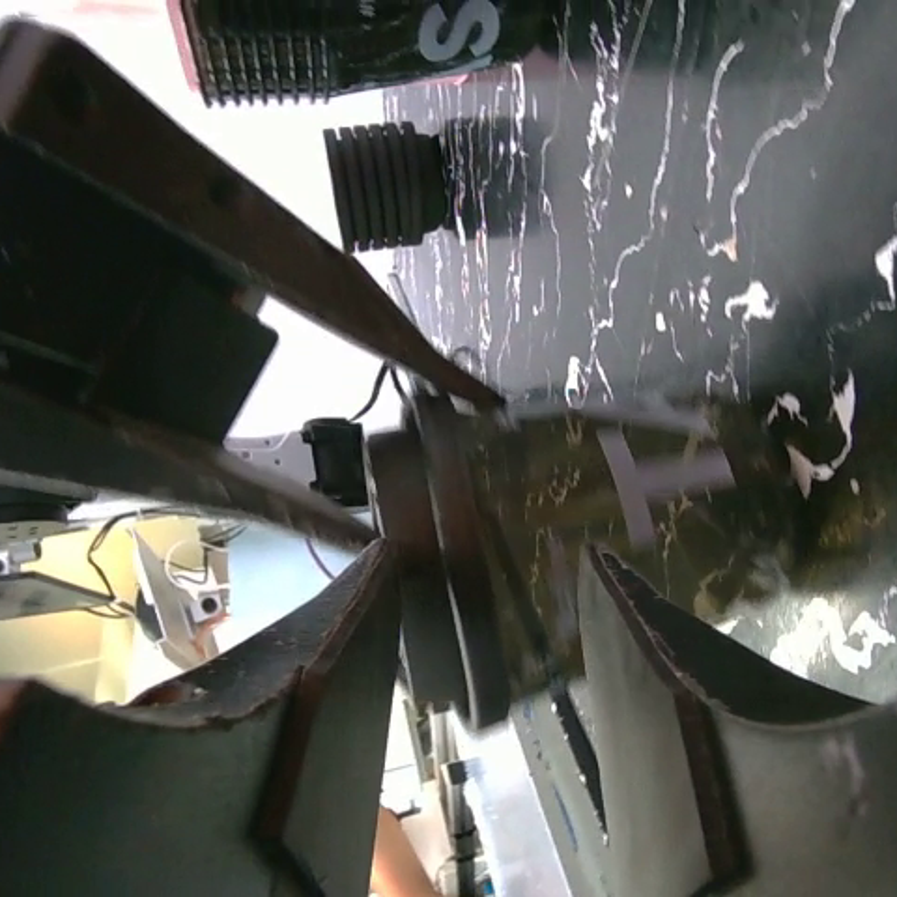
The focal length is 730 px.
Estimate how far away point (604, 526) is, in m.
0.16
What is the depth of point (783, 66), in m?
0.17
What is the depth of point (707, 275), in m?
0.22
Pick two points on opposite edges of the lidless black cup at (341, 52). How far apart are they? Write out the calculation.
Real size ≈ 13.3 cm
Edges: (185, 52), (526, 52)
Size in pixels = 526 - 185 = 341 px
